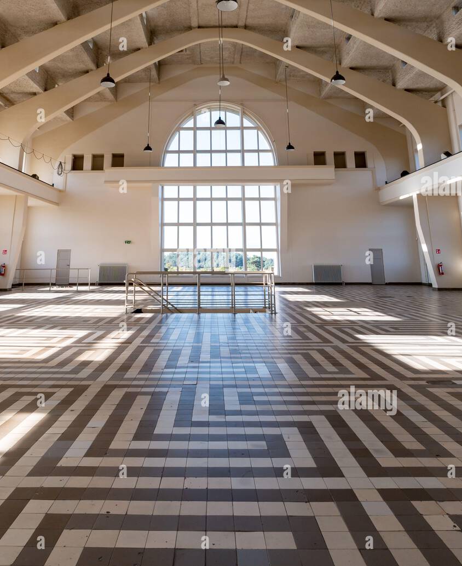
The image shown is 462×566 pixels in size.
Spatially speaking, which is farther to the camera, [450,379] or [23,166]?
[23,166]

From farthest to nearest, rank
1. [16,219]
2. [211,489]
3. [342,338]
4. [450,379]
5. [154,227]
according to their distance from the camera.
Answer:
[154,227], [16,219], [342,338], [450,379], [211,489]

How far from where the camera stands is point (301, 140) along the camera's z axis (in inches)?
653

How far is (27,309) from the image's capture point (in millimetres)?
8509

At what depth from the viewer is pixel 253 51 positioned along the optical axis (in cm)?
1547

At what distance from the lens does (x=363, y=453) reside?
235cm

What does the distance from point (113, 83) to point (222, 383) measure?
29.0 feet

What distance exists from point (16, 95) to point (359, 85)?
40.6 ft

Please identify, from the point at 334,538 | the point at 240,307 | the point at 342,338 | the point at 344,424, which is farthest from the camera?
the point at 240,307

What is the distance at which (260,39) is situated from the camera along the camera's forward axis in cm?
1334

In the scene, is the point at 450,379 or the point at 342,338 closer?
the point at 450,379

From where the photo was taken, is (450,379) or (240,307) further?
(240,307)

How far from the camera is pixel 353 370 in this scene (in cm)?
412

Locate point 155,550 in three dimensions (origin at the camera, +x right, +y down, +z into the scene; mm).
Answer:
(-312, 1095, 1474)

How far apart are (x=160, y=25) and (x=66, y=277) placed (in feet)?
34.9

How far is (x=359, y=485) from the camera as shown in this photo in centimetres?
200

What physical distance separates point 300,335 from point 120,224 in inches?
490

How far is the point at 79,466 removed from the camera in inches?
82.6

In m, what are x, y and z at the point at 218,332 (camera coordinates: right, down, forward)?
(-0.23, 0.83, 6.18)

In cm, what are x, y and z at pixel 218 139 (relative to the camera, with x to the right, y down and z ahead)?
(-61, -657, 1668)

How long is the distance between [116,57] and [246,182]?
6659 millimetres

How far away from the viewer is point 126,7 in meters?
9.95

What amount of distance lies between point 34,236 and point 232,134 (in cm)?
1013
